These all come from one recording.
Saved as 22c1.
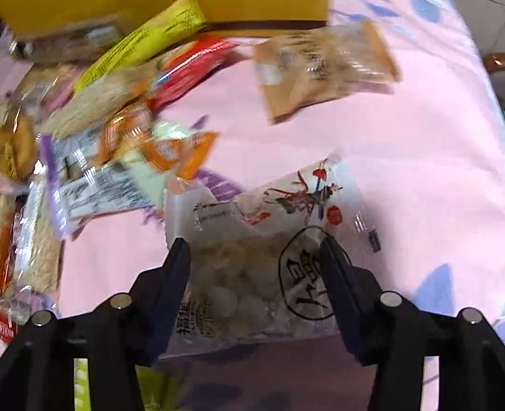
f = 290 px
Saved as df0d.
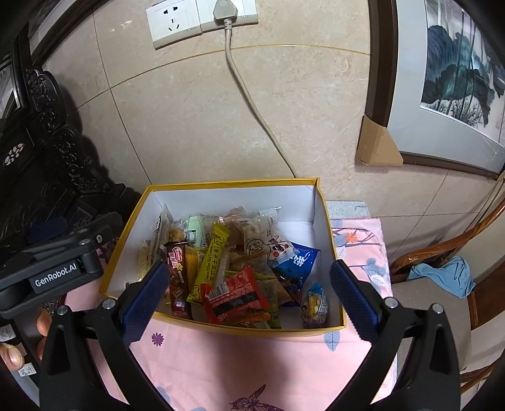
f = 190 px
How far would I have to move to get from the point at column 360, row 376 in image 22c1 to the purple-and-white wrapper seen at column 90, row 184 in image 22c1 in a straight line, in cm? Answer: 18.3
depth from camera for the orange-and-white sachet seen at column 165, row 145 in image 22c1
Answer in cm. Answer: 15.7
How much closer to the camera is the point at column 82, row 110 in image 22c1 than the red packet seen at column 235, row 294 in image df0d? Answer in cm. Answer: 5.3
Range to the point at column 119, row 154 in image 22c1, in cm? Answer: 14.3
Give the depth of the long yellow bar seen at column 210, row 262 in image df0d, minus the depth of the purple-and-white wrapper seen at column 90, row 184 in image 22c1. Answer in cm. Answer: 11.8
